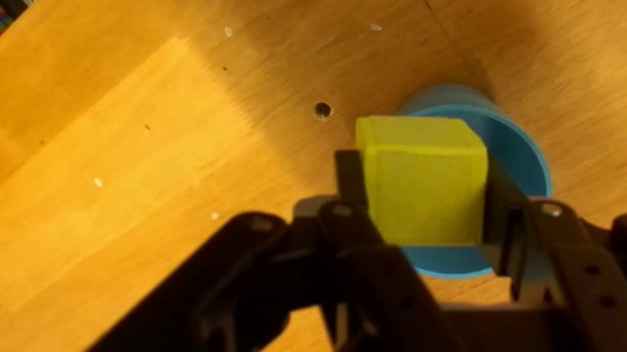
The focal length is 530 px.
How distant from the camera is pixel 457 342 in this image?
0.257 ft

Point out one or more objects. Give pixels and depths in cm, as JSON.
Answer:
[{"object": "boxy yellow block", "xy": [429, 195], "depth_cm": 15.0}]

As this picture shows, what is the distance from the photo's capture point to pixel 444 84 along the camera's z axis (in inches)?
10.95

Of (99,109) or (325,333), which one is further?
(325,333)

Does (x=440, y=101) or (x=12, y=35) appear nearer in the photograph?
(x=440, y=101)

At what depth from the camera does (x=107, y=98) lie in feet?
1.073

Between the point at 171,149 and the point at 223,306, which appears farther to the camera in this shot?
the point at 171,149

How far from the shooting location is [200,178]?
1.098 ft

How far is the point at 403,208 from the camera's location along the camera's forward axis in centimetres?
15.1

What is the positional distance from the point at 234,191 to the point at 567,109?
7.72 inches

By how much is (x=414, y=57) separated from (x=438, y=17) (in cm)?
2.4

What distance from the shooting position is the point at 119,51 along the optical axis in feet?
1.026

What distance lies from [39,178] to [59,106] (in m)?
0.058

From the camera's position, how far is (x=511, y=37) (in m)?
0.262

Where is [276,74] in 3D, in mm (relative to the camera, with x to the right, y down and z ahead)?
(-21, -57, 297)

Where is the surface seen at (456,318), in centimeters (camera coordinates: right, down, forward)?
(2.5, 2.5, 9.5)

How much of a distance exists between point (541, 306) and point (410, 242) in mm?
55

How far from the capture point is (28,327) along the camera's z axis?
0.419 m
